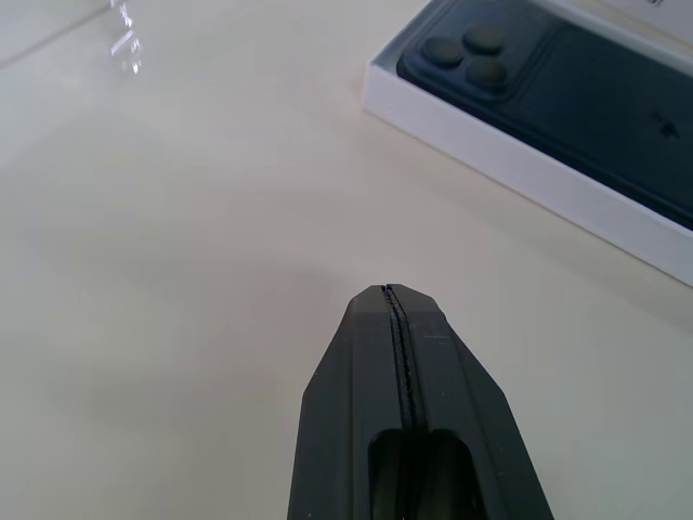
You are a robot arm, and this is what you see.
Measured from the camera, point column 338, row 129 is 0.17 m away.
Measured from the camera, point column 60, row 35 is 0.18 m away.
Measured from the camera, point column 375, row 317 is 0.08 m away.
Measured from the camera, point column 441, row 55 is 0.16 m away.
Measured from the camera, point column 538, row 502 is 0.05 m away.
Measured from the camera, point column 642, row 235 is 0.15 m away.
